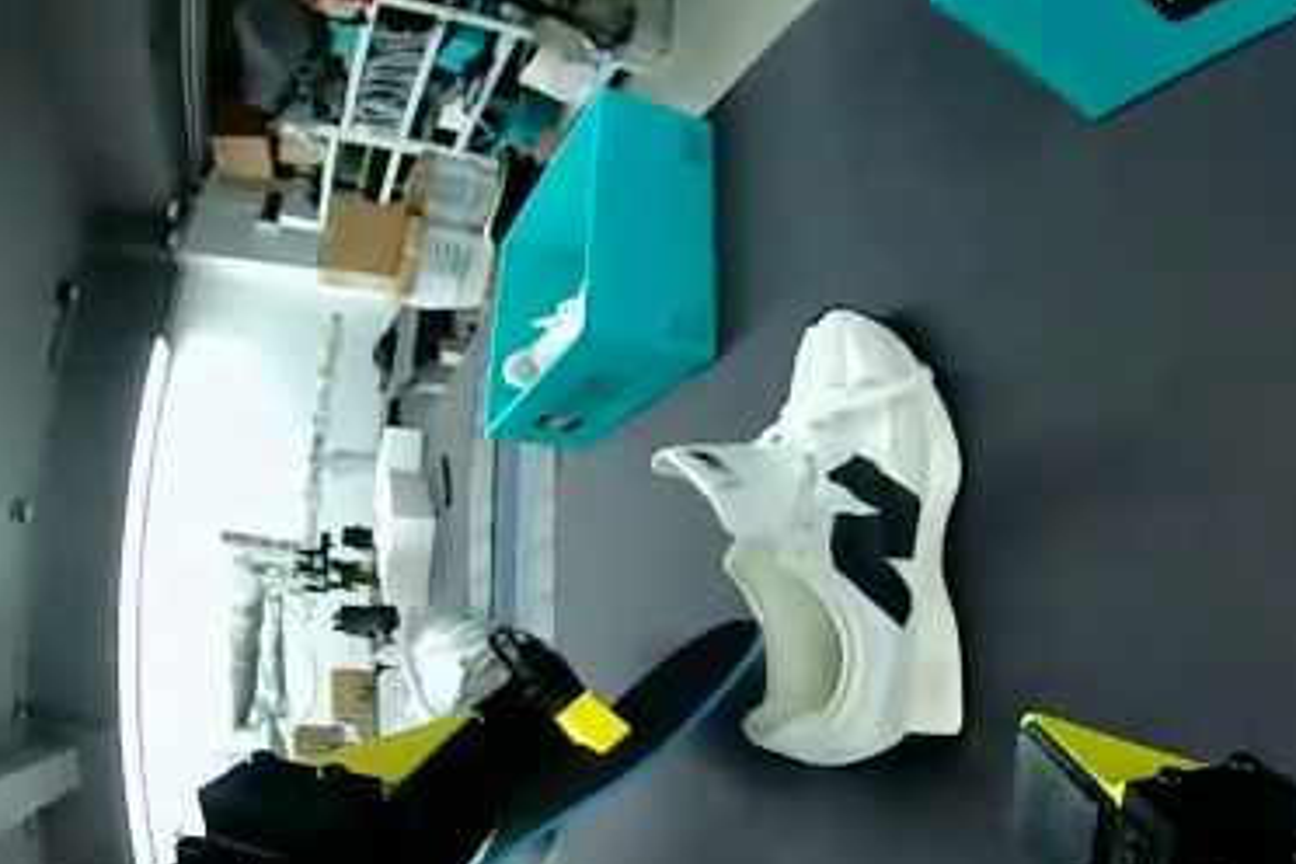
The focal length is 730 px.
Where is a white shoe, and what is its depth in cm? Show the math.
Location: (834, 506)
Opposite edges: (788, 405), (904, 737)
Size in pixels = sqrt((904 - 788)**2 + (737 - 405)**2) = 352 px
Actual size ~ 20.9 cm
Distance from the camera = focal length * actual size / size in pixels = 730 * 20.9 / 352 = 43.3 cm
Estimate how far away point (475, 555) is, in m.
1.534
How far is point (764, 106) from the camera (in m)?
0.680
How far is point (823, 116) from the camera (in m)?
0.597
